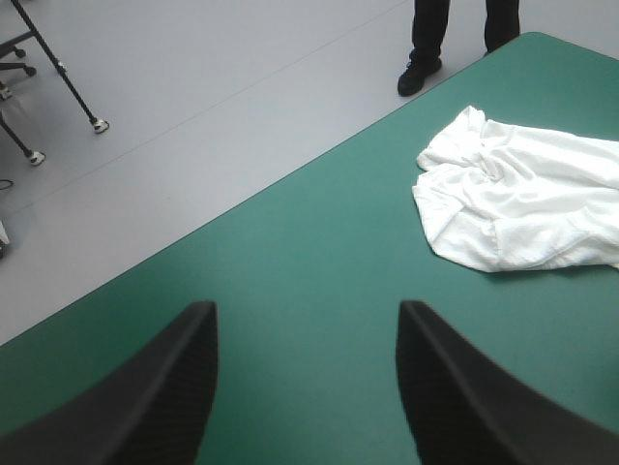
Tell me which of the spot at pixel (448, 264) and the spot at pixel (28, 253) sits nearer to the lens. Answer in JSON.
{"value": "spot at pixel (448, 264)"}
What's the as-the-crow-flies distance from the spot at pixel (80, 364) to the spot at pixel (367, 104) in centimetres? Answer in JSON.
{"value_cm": 187.2}
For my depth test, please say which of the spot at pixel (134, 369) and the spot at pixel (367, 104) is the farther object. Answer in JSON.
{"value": "spot at pixel (367, 104)"}
